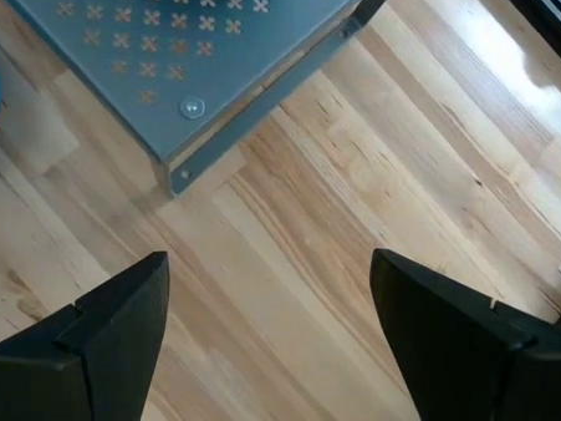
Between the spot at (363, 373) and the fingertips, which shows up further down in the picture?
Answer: The spot at (363, 373).
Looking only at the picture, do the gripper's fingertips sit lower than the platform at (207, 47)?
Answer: Yes.
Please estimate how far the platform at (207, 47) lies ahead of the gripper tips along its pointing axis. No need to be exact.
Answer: 8cm.
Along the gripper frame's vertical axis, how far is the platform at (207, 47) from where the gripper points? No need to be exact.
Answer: 6cm up.
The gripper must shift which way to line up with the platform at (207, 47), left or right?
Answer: Left.
